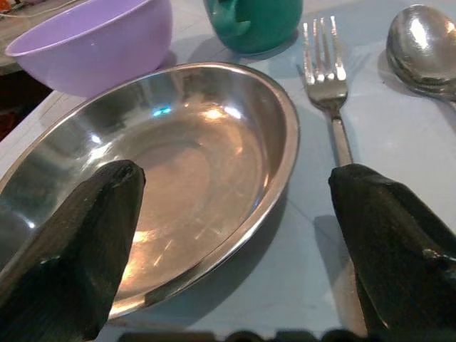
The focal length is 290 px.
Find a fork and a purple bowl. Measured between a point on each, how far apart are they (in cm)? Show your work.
Fork: pixel (325, 78), depth ≈ 18.3 cm
Purple bowl: pixel (100, 44), depth ≈ 20.0 cm
Offset in the image plane ≈ 15.2 cm
Depth offset = 20.0 - 18.3 = 1.7 cm
Distance = √(offset in the image plane² + depth offset²) = √(15.2² + 1.7²) = 15.3 cm
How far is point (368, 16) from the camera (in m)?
0.25
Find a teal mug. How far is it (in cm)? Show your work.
Location: (251, 26)
Edges: (213, 26), (296, 26)
Size in pixels = 296 - 213 = 83 px
Actual size ≈ 6.2 cm
Depth = focal length × actual size / size in pixels = 290 × 6.2 / 83 = 21.7 cm
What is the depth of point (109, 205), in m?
0.07
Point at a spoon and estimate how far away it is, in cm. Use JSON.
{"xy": [422, 35], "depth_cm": 16.2}
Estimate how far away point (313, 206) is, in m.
0.13
